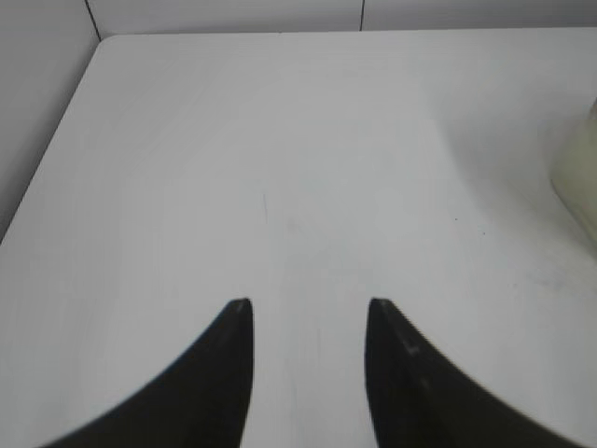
1. Along the line the hand is pointing, how far ahead of the fingertips does the bag seen at (578, 168) lie? Tell me briefly.
Around 0.289 metres to go.
2. Identify whether the bag seen at (578, 168) is left or right of the gripper in the image. Tell me briefly.
Right, judging by the image.
